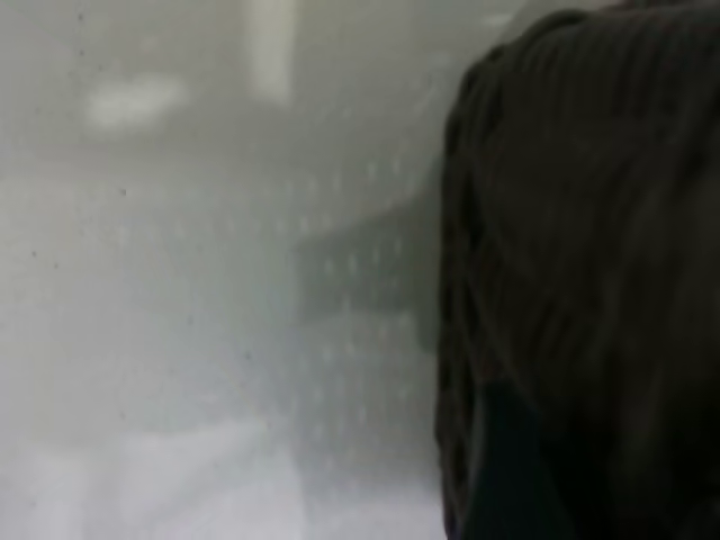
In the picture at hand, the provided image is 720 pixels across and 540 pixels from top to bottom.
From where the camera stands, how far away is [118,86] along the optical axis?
126mm

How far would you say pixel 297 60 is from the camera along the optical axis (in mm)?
136

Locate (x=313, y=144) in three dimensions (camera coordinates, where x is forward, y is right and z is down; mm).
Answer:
(144, -11, -28)

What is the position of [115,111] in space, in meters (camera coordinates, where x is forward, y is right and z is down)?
(0.127, -0.046, -0.030)

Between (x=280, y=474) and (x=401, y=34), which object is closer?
(x=401, y=34)

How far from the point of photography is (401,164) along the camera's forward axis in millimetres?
154

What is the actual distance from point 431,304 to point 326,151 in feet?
0.16

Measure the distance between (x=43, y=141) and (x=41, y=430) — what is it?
0.199 ft

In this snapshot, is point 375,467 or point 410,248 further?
point 375,467

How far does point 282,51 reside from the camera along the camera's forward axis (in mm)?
135

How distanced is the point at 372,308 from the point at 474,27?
6.7 cm

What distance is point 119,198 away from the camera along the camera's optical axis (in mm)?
133

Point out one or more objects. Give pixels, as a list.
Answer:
- basket wall [584,248]

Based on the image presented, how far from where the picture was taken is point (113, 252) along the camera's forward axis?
137mm

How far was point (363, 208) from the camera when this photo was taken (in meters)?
0.15

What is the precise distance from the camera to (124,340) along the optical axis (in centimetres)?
14.4

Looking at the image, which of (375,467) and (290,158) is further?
(375,467)
